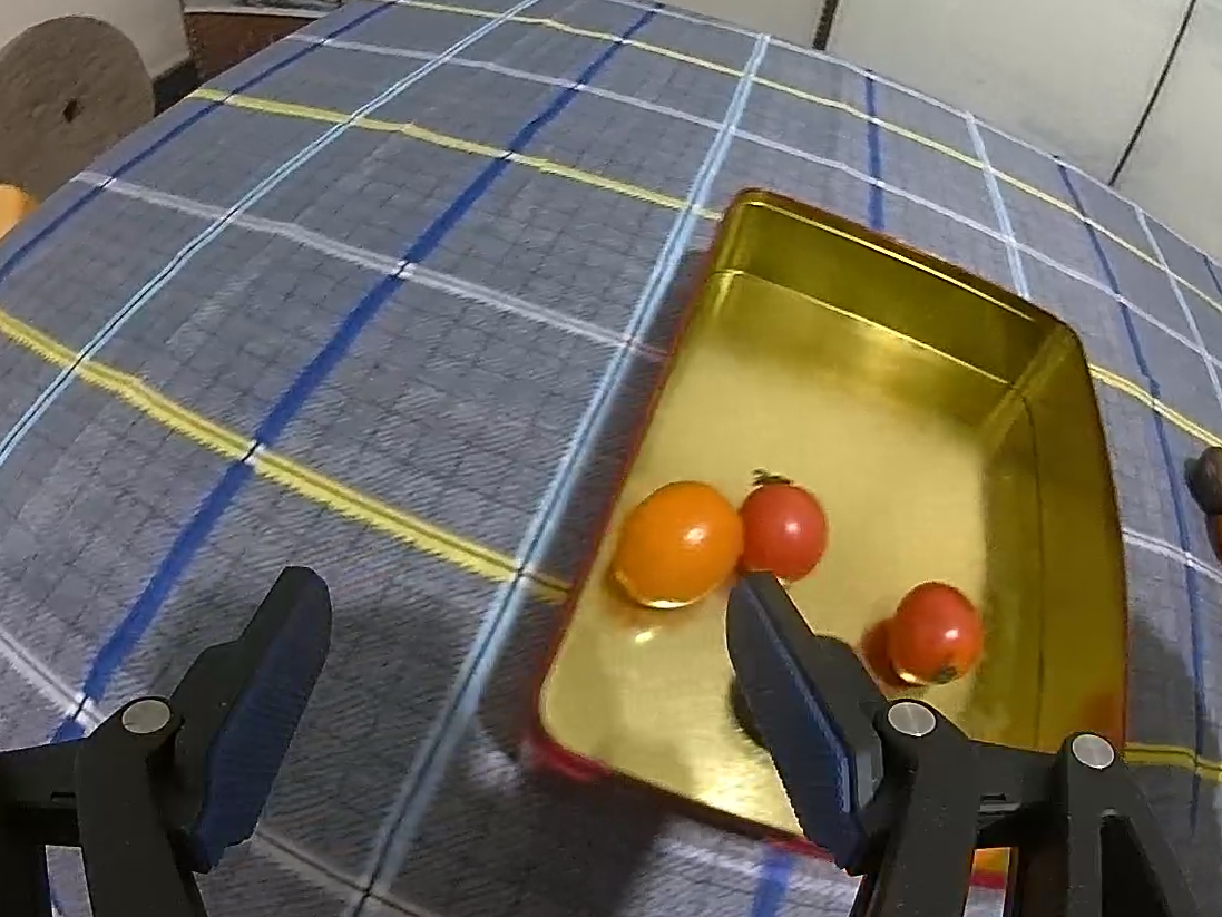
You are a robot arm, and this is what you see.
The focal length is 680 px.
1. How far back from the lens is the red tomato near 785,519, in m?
0.191 m
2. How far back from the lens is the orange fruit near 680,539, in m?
0.182 m
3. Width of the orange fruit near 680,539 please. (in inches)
1.5 in
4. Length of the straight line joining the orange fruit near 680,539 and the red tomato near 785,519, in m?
0.036 m
